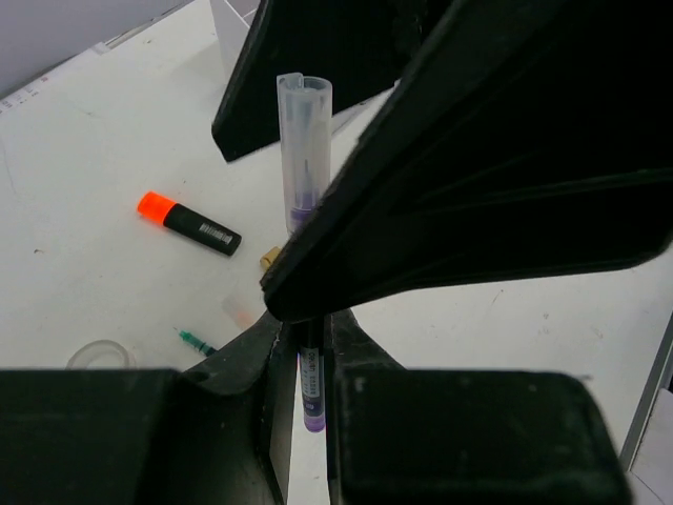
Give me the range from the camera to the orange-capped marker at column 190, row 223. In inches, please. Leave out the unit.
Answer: 16
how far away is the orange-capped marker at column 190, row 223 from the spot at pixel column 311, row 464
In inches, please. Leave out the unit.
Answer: 10
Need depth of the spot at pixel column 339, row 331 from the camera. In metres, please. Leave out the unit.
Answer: 0.10
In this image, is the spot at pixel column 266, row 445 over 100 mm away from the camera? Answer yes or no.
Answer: no
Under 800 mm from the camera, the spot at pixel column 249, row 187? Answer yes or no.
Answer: yes
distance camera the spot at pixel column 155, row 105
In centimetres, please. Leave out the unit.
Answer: 48
